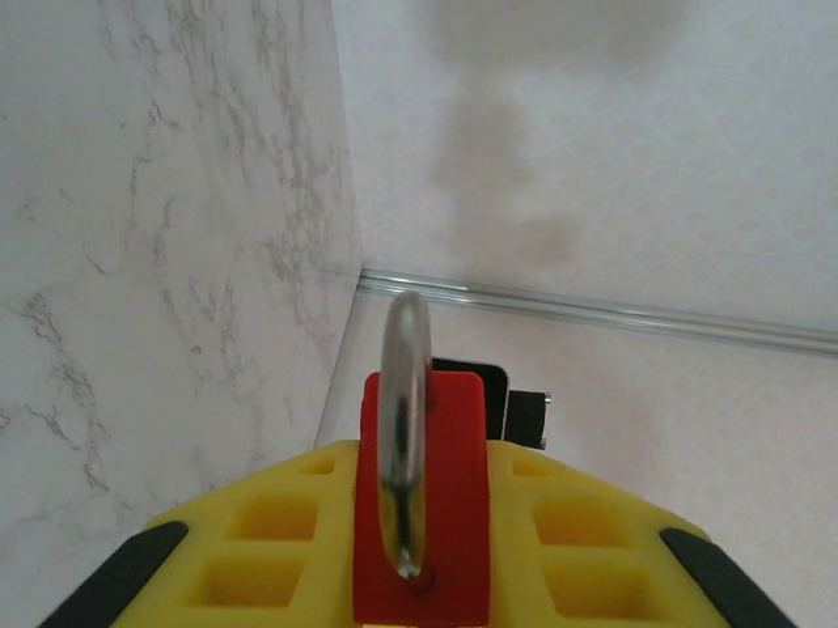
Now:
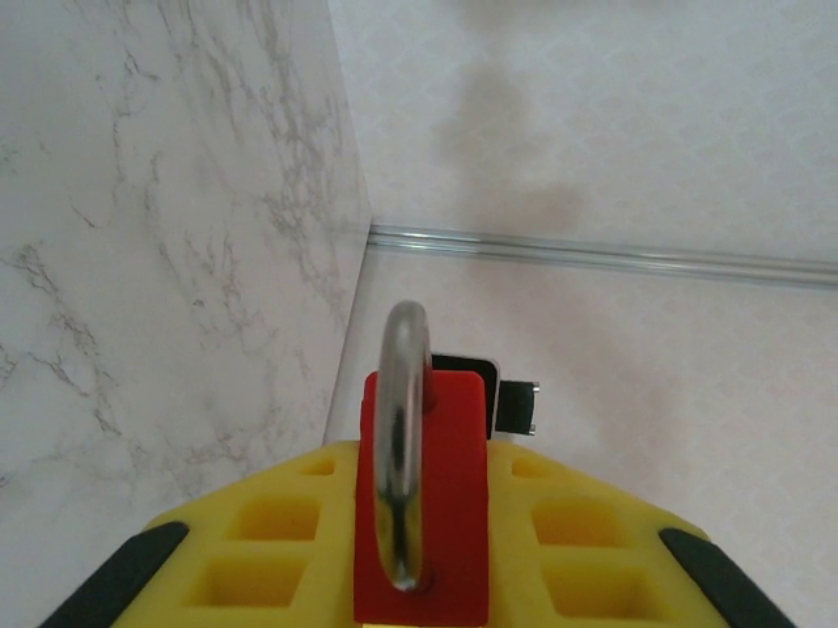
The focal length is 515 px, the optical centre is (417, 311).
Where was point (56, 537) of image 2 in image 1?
[29, 607]
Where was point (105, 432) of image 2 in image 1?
[92, 488]
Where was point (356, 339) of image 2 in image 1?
[341, 383]
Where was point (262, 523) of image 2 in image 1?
on the gripper
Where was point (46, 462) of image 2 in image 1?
[29, 523]
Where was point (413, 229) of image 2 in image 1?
[401, 275]
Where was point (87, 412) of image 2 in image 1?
[76, 467]
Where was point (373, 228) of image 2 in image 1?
[364, 272]
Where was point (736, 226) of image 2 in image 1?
[719, 290]
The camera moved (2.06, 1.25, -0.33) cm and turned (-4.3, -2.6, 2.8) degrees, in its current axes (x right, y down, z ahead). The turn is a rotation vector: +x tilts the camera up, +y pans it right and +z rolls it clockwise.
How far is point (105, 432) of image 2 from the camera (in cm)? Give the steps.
Same point in image 1: (92, 488)
Lens distortion: small
With the camera's turn undone = (92, 488) rotated by (4.3, 2.6, -2.8) degrees = (138, 456)
Disparity in x = 138 − 105 = 33 px
Pixels from centre = 138 − 417 = -279 px
Depth = (focal length × move right − pixels from centre × move ahead) / disparity = (515 × 2.06 − (-279) × (-0.33)) / 33 = (1060.9 − 92.07) / 33 = 968.83 / 33 = 29.4 cm
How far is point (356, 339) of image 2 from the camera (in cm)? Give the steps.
Same point in image 1: (341, 383)
Lens distortion: small
With the camera's turn undone = (341, 383) rotated by (4.3, 2.6, -2.8) degrees = (368, 347)
Disparity in x = 368 − 356 = 12 px
Pixels from centre = 368 − 417 = -49 px
Depth = (focal length × move right − pixels from centre × move ahead) / disparity = (515 × 2.06 − (-49) × (-0.33)) / 12 = (1060.9 − 16.17) / 12 = 1044.73 / 12 = 87.1 cm
